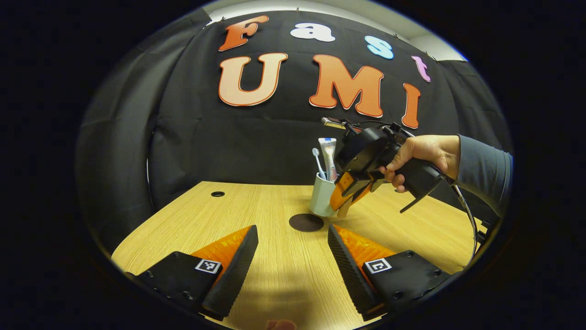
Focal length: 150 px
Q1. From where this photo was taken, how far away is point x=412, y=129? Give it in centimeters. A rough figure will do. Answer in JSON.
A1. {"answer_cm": 62}

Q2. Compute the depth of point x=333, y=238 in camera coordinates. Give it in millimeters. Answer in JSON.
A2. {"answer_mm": 129}

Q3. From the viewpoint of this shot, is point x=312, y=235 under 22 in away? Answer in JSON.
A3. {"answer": true}

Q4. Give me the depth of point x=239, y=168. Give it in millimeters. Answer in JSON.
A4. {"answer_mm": 652}

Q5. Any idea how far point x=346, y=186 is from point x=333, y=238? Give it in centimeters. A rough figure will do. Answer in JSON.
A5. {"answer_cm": 17}

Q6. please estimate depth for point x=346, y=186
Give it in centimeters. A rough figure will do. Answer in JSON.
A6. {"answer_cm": 28}

